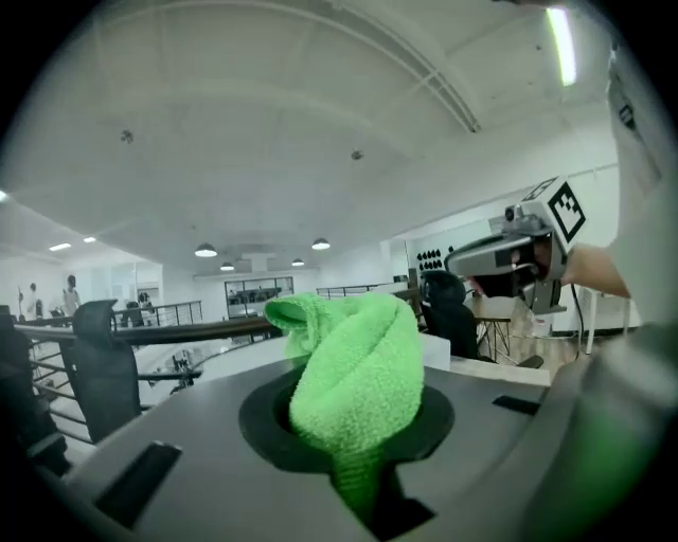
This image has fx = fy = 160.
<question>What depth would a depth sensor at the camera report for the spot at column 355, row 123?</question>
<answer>2.08 m.</answer>
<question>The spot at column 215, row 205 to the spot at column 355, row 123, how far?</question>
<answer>3.87 m.</answer>
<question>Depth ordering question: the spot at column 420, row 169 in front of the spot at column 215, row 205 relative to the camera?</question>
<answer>Yep.</answer>
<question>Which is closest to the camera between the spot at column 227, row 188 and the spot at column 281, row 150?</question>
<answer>The spot at column 281, row 150.</answer>
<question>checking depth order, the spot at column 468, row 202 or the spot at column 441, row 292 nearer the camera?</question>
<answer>The spot at column 441, row 292.</answer>
